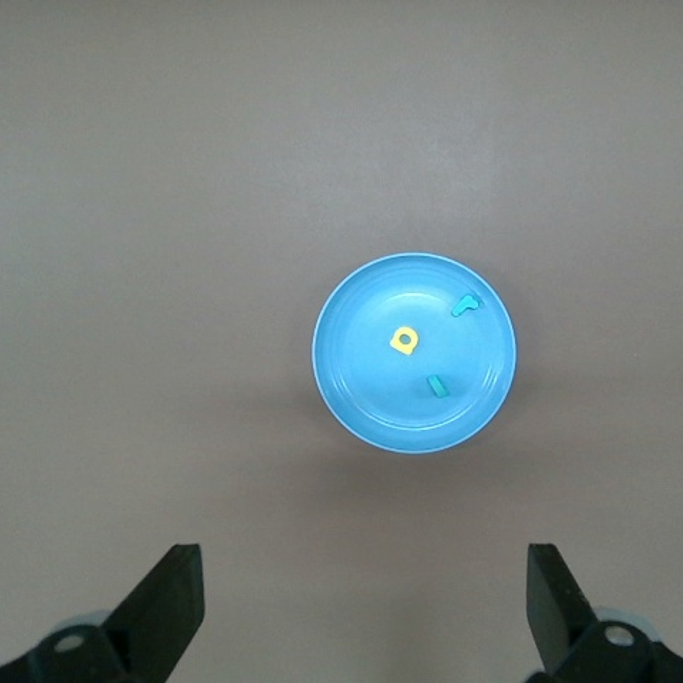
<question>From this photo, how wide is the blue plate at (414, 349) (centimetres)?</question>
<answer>~19.6 cm.</answer>
